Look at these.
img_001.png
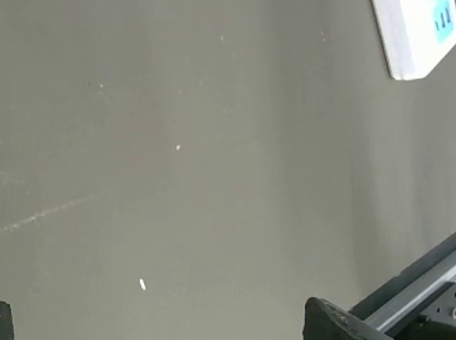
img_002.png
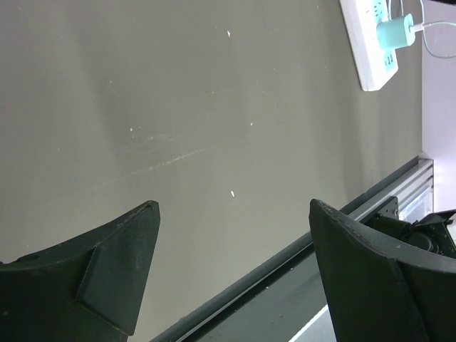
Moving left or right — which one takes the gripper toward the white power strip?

right

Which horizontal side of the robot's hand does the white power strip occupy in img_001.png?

right

